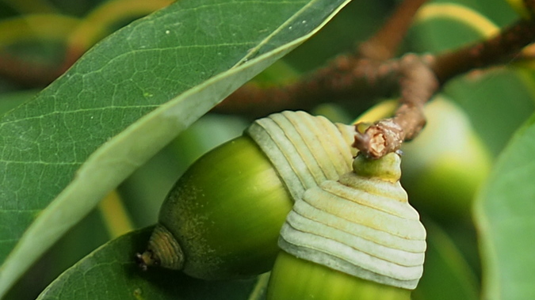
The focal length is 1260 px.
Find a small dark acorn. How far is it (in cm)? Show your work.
Position in the image: (244, 195)
Endpoints: (141, 268), (342, 124)
Size in pixels = √((342 - 141)² + (268 - 124)²) = 247 px
Real size ≈ 2.4 cm
Depth = focal length · real size / size in pixels = 1260 · 2.4 / 247 = 12.2 cm
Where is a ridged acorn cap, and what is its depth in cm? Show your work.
Position in the image: (359, 225)
Endpoints: (291, 210), (424, 241)
Size in pixels = √((424 - 291)² + (241 - 210)²) = 137 px
Real size ≈ 1.3 cm
Depth = focal length · real size / size in pixels = 1260 · 1.3 / 137 = 12.0 cm
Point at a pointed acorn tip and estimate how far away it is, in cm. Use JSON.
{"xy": [162, 251], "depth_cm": 12.4}
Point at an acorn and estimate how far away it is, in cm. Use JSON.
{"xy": [342, 277], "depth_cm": 11.5}
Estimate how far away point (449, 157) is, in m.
0.184
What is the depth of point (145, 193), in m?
0.222
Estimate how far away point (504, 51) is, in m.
0.145
